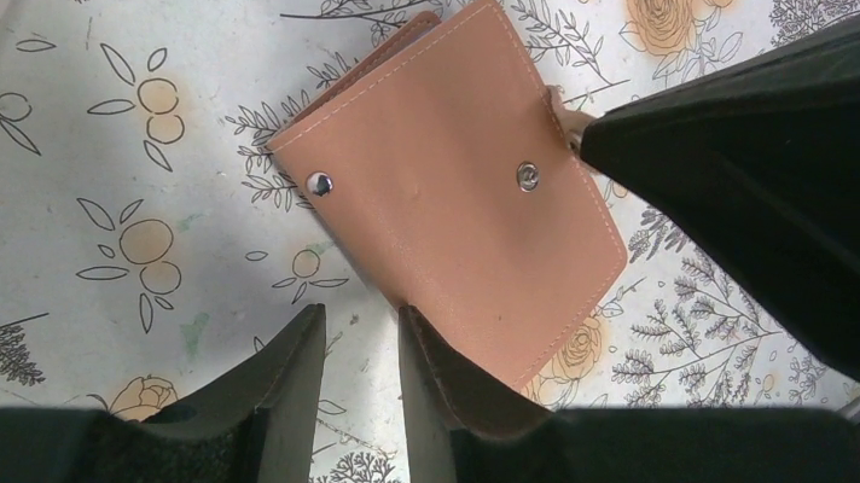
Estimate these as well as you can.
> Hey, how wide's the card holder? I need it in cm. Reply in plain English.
Maybe 7.5 cm.
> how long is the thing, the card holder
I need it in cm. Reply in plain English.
10.8 cm.
